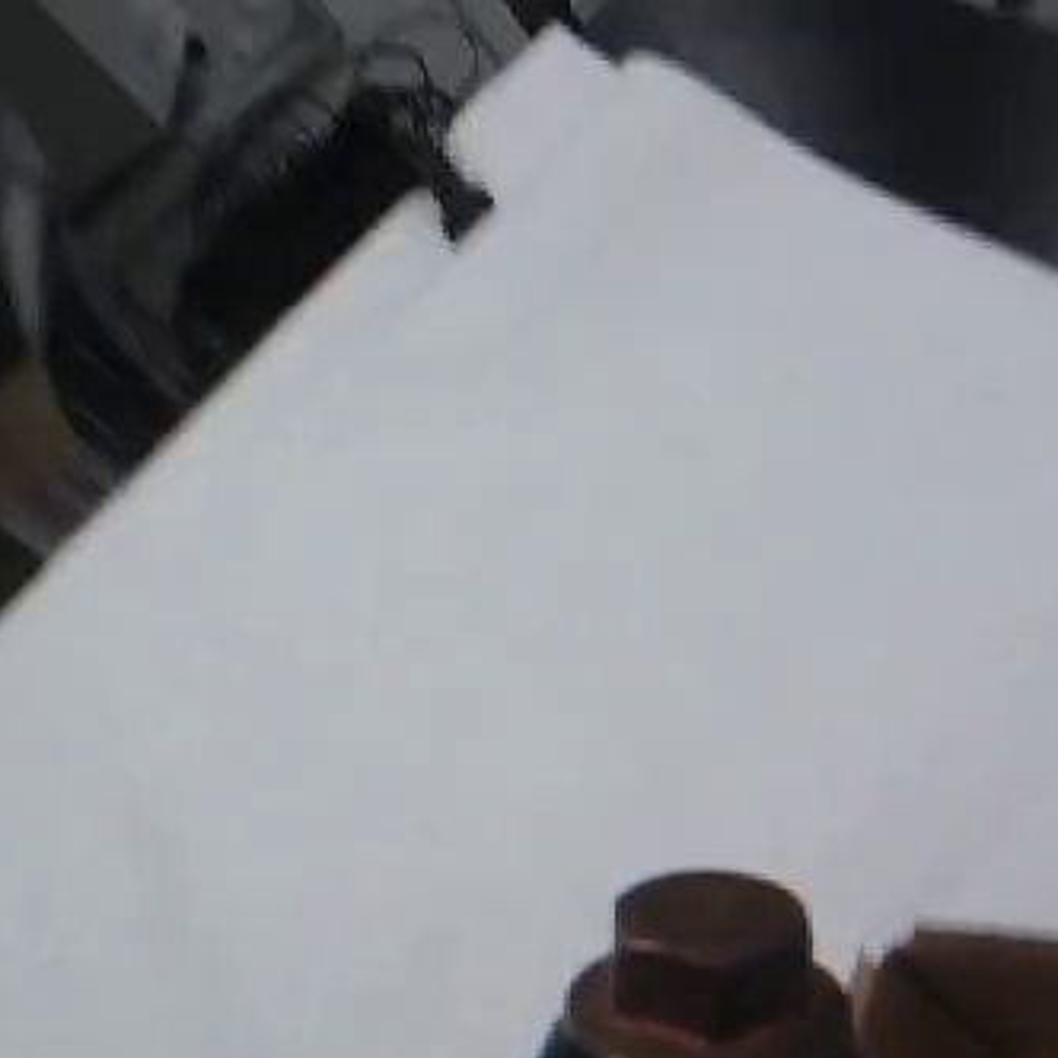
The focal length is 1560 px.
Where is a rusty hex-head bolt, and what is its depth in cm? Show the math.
Location: (705, 941)
Endpoints: (613, 957), (811, 957)
Apparent size = 811 - 613 = 198 px
True size: about 1.3 cm
Depth = focal length * true size / apparent size = 1560 * 1.3 / 198 = 10.2 cm
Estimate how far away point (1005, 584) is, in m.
0.37
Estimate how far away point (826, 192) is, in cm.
48.2
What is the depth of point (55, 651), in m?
0.60
